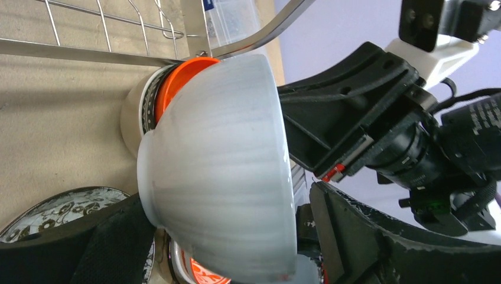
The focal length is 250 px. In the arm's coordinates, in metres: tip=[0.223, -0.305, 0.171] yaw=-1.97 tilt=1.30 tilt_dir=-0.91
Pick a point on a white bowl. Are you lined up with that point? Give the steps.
White bowl: at (214, 180)
Spot straight below the gripper: (85, 186)
Offset right in the picture ≈ -0.056 m, after correcting for the viewing angle (in raw pixels, the point is right of the landing spot)
Offset up in the picture ≈ 0.002 m
Picture right, in the arm's axes = (cos(yaw), sin(yaw)) = (cos(-1.97), sin(-1.97)) = (-0.389, -0.921)
Picture up, in the arm's axes = (-sin(yaw), cos(yaw)) = (0.921, -0.389)
Move = offset right × picture right + offset up × picture up = -0.056 × (-0.389, -0.921) + 0.002 × (0.921, -0.389) = (0.024, 0.051) m
Goal = tip + move = (0.223, -0.305) + (0.024, 0.051) = (0.247, -0.254) m
Length of the move = √(0.024² + 0.051²) = 0.056 m
Lined up (within 0.02 m)? 0.056 ≥ 0.02, so no
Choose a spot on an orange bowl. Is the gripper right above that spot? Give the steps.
Orange bowl: at (192, 67)
Spot straight below the gripper: (85, 186)
Offset right in the picture ≈ 0.033 m
Offset up in the picture ≈ 0.107 m
Picture right, in the arm's axes = (cos(yaw), sin(yaw)) = (cos(-1.97), sin(-1.97)) = (-0.389, -0.921)
Picture up, in the arm's axes = (-sin(yaw), cos(yaw)) = (0.921, -0.389)
Move = offset right × picture right + offset up × picture up = 0.033 × (-0.389, -0.921) + 0.107 × (0.921, -0.389) = (0.086, -0.072) m
Goal = tip + move = (0.223, -0.305) + (0.086, -0.072) = (0.309, -0.377) m
Length of the move = √(0.086² + (-0.072)²) = 0.112 m
Lined up (within 0.02 m)? 0.112 ≥ 0.02, so no
